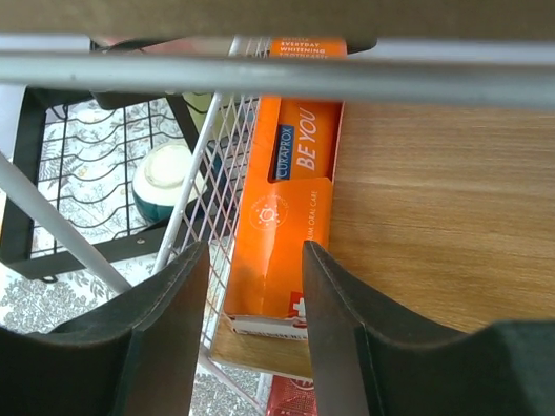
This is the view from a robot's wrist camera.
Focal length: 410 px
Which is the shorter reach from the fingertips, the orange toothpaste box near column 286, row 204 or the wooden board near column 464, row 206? the orange toothpaste box
